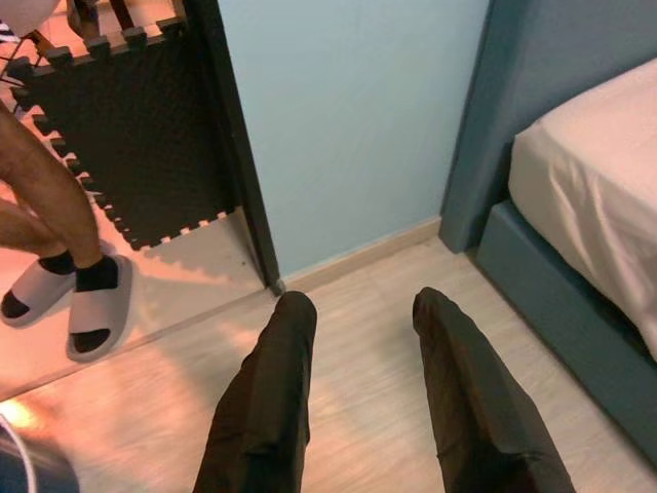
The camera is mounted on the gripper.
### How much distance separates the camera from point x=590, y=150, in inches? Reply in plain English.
Looks like 24.1 inches.

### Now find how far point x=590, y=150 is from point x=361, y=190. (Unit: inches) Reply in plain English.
Estimated: 14.7 inches.

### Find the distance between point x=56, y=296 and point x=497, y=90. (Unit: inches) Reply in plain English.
Around 38.4 inches, point to point.

